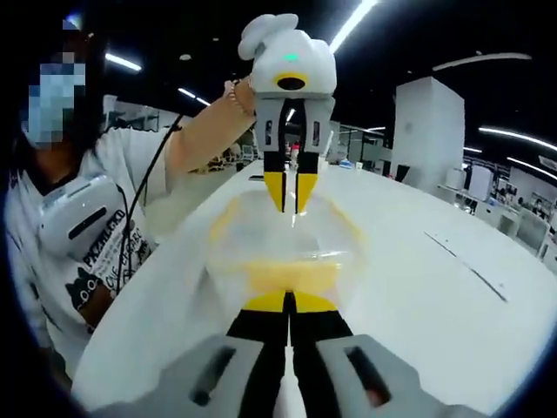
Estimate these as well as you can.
By how much does the camera's distance to the point at (x=422, y=149) exceed its distance to the point at (x=175, y=283), in meters? A rough figure will do.
2.08 m
Find the depth of the point at (x=317, y=70). Use meters. A rough figure will do.
0.11 m
How far is the point at (x=345, y=79) from the point at (x=422, y=149), in meters? A rough figure will do.
2.31 m
Given the point at (x=336, y=185) and the point at (x=345, y=79), return the one closer to the camera.
the point at (x=336, y=185)
